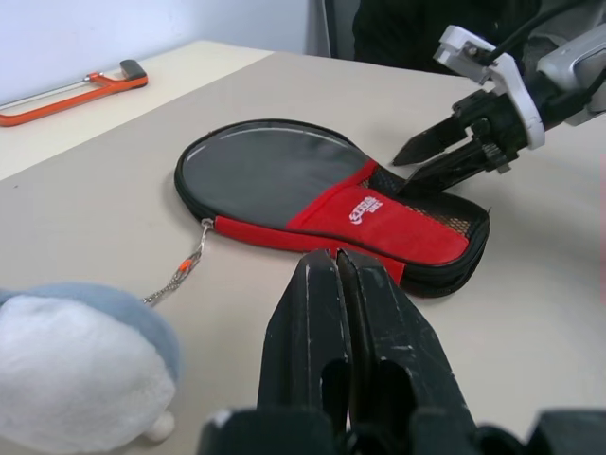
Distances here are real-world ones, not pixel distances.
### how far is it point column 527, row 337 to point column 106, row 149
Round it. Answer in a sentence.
The vector from point column 527, row 337 to point column 106, row 149 has a length of 17 in.

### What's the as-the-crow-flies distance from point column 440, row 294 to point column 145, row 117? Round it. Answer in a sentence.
The segment joining point column 440, row 294 and point column 145, row 117 has a length of 17 in.

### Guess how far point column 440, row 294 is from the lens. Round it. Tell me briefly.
The scene depth at point column 440, row 294 is 10 in.

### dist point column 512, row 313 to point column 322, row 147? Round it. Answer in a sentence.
The Euclidean distance from point column 512, row 313 to point column 322, row 147 measures 9 in.

